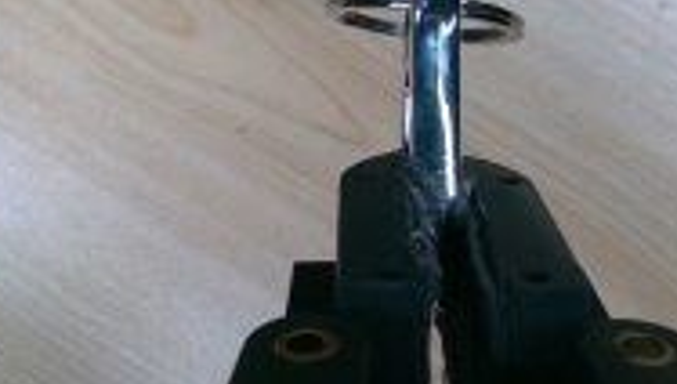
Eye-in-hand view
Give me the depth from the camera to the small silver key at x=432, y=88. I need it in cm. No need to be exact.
9 centimetres
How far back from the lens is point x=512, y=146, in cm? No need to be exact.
18 centimetres
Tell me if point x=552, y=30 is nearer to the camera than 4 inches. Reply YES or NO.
NO
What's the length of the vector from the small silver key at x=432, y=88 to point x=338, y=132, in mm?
97 millimetres
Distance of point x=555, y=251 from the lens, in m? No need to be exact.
0.08 metres
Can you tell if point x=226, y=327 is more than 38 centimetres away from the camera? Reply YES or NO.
NO
